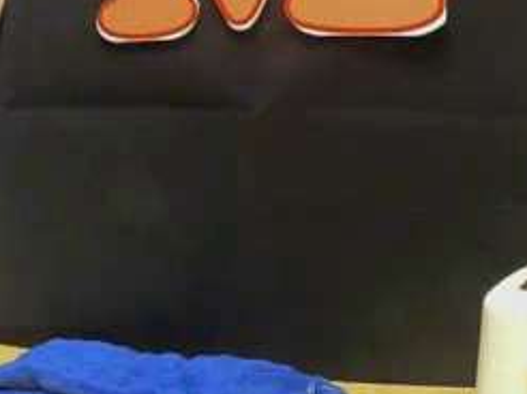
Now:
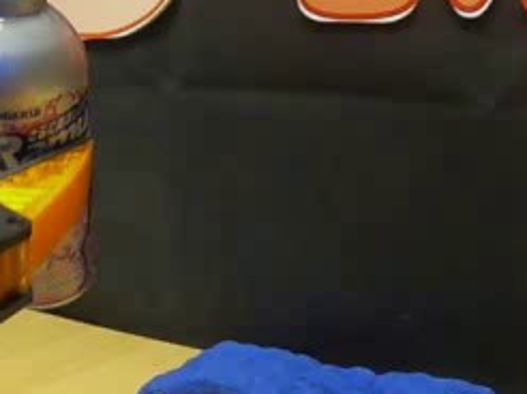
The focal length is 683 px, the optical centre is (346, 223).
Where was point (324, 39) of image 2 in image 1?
[120, 57]
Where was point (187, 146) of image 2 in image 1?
[9, 162]
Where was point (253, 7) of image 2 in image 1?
[61, 32]
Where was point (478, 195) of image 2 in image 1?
[257, 190]
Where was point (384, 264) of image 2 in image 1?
[182, 258]
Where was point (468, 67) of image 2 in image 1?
[244, 74]
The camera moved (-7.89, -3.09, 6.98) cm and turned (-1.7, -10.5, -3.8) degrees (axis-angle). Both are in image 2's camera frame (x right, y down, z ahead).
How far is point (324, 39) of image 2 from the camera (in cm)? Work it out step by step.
In image 1: (120, 57)
Lens distortion: too large to triangulate
Estimated depth: about 63.1 cm
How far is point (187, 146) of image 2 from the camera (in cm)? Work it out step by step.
In image 1: (9, 162)
Lens distortion: too large to triangulate
Estimated depth: about 71.5 cm
